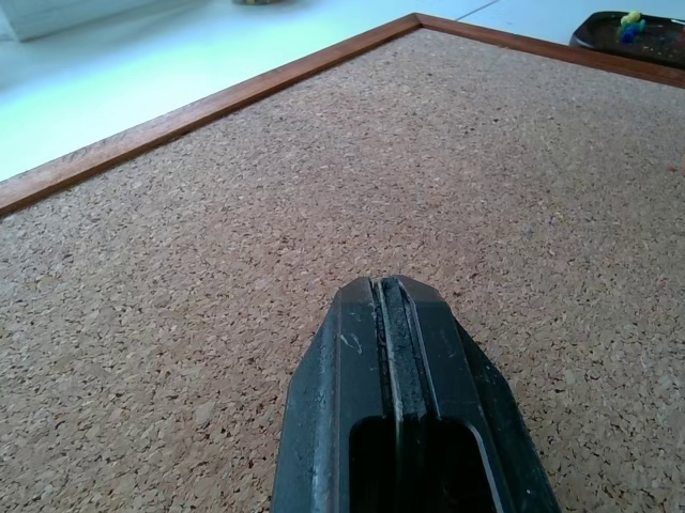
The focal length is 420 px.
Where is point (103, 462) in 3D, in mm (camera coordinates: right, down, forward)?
(-50, 42, 88)

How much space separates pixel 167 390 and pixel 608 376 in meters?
0.106

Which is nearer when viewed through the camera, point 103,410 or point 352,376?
point 352,376

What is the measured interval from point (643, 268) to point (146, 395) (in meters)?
0.143

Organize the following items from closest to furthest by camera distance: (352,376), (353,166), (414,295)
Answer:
(352,376) < (414,295) < (353,166)

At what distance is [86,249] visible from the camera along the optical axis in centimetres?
13.3

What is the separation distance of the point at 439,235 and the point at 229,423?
84 mm

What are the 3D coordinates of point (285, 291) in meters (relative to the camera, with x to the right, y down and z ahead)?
(-0.016, 0.008, 0.120)

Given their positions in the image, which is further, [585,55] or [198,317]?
[585,55]

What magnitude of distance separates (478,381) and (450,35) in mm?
269

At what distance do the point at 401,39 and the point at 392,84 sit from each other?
7.4 cm

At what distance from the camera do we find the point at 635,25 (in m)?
0.270

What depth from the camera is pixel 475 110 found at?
0.196 m

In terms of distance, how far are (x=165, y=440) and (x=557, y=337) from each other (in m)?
0.098

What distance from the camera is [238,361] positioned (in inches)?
4.12

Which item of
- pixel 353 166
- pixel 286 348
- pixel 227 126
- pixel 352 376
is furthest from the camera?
pixel 227 126

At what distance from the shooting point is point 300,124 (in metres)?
0.189

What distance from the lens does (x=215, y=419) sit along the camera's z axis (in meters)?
0.094

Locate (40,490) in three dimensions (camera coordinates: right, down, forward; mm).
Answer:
(-60, 46, 84)

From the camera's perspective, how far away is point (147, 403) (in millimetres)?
97

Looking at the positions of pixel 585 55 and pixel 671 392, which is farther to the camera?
pixel 585 55

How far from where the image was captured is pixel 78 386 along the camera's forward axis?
0.100m

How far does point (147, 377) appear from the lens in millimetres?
101
